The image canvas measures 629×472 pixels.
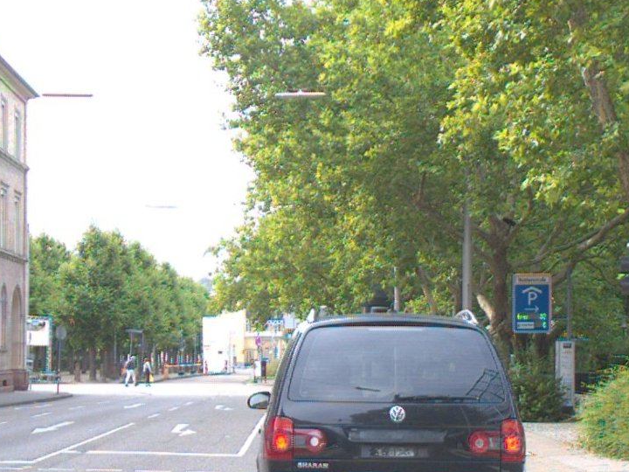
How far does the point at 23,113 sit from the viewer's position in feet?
221

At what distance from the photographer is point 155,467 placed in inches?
810

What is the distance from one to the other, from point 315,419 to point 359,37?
27.5m

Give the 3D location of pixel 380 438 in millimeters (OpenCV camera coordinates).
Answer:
(390, 1135, 8263)

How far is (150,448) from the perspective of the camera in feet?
80.5

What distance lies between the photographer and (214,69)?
40.4 m

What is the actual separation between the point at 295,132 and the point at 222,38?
5991 millimetres

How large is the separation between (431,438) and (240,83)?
32773mm

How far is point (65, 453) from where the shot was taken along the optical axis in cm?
2298

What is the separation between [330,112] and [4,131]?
28306mm

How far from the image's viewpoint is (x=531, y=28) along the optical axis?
873 inches

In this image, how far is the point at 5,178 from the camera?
63059 mm

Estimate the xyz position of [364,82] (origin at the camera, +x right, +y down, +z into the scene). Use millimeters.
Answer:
(1235, -3543, 34703)

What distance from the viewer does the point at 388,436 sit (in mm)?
8284

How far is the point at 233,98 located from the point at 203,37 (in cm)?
214

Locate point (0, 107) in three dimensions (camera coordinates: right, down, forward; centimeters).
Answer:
(-1372, -531, 6245)

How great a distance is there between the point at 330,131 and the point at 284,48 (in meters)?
4.17

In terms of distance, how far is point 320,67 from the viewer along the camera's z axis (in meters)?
41.0
